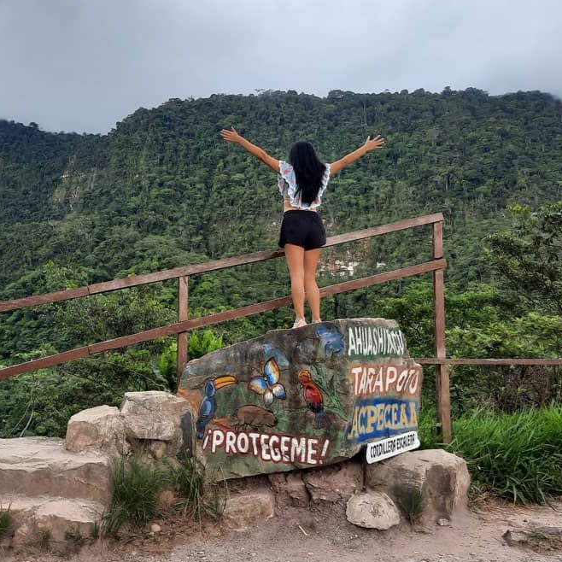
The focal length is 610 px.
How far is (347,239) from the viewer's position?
13.6 feet

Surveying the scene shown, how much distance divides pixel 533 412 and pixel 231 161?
45.2m

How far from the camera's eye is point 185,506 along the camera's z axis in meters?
3.49

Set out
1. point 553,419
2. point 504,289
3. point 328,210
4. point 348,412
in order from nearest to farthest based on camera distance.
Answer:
point 348,412
point 553,419
point 504,289
point 328,210

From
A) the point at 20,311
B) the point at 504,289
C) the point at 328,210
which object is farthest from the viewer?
the point at 328,210

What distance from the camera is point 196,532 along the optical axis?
3.39 meters

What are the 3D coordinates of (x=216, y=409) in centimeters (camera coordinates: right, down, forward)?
(-39, 79, 375)

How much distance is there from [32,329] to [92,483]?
635 inches

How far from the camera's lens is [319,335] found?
3684mm

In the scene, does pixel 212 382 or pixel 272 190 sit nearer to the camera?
pixel 212 382

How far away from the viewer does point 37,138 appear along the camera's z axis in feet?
209

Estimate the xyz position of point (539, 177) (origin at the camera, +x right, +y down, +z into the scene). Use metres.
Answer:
(15.29, -6.14, 35.29)

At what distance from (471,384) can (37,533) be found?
18.0 ft

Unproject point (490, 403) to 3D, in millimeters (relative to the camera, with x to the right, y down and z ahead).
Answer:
(2000, 1168, 5742)

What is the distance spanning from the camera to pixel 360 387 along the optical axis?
3757 millimetres

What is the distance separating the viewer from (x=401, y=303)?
9352 millimetres

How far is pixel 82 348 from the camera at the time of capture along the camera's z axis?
3657mm

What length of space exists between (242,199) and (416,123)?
73.7 feet

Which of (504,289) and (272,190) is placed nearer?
(504,289)

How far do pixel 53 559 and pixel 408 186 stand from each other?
1442 inches

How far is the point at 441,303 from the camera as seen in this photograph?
4.36 metres

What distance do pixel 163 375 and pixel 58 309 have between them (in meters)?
6.24

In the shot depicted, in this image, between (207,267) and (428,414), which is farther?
(428,414)
